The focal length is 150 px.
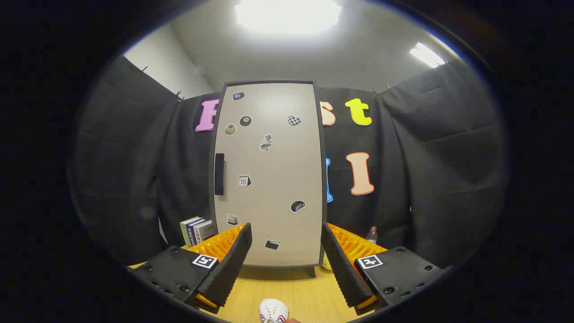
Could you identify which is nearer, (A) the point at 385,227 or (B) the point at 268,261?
(B) the point at 268,261

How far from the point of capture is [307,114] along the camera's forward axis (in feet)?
1.536

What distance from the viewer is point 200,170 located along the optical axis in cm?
80.5

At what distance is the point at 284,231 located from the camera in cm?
41.2

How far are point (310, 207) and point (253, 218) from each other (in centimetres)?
17.8

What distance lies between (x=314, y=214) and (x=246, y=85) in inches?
22.90

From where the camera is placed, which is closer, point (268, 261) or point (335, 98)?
point (268, 261)

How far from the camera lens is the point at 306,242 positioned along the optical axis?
0.411m

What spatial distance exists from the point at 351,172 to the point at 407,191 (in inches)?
18.35

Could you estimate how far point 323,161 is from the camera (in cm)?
45.3

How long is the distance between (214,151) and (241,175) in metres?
0.129

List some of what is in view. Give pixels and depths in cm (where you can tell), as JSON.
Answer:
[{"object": "white shoe", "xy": [273, 312]}, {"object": "wooden table", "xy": [251, 296]}, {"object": "sticker-dotted shoe cabinet door", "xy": [273, 179], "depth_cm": 43.1}]

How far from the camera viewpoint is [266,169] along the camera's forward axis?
0.432m

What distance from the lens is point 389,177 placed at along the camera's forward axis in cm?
75.1

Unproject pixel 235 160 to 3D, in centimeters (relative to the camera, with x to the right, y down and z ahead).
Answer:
(-17.0, -2.3, 42.6)

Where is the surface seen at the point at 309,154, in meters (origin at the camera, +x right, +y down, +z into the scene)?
(0.056, -0.047, 0.451)

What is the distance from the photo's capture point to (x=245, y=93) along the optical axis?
0.460 m

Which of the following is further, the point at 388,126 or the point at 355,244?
the point at 388,126
